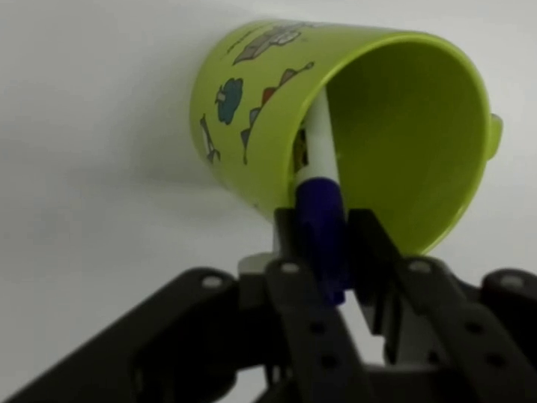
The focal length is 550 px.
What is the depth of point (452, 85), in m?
0.187
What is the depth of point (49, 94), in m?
0.220
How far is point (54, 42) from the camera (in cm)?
21.4
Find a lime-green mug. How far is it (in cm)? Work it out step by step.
Location: (416, 129)
Opposite edges: (194, 85), (485, 161)
Span in the image = √((485 − 194)² + (161 − 85)²) = 301 px
Actual span ≈ 11.6 cm
Distance = focal length × actual span ÷ span in the image = 550 × 11.6 ÷ 301 = 21.2 cm
